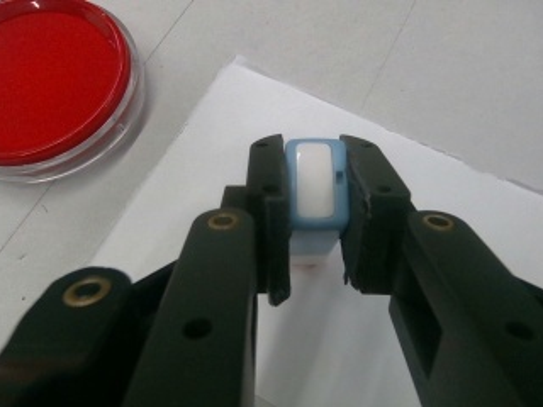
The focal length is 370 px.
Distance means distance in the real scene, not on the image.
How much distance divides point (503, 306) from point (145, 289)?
0.064m

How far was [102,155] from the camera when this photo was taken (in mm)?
143

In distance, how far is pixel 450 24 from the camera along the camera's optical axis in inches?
6.33

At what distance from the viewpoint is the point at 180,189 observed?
0.456ft

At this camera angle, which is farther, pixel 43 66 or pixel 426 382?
pixel 43 66

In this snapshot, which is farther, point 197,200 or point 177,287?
point 197,200

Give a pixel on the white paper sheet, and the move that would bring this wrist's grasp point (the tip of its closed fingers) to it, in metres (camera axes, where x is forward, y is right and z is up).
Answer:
(475, 202), offset (0.026, 0.067, -0.004)

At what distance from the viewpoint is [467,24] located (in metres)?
0.161

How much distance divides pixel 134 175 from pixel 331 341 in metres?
0.093

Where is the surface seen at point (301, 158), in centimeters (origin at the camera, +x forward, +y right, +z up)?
(10.2, 0.8, 1.2)

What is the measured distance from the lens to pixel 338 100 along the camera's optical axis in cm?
14.9

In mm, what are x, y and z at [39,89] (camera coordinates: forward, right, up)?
(140, -87, 43)

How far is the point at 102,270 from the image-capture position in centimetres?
6.8

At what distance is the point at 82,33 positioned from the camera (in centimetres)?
14.8

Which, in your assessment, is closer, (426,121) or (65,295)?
(65,295)

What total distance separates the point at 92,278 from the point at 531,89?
17.5 cm

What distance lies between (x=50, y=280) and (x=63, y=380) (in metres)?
0.097

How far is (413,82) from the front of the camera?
0.497 feet
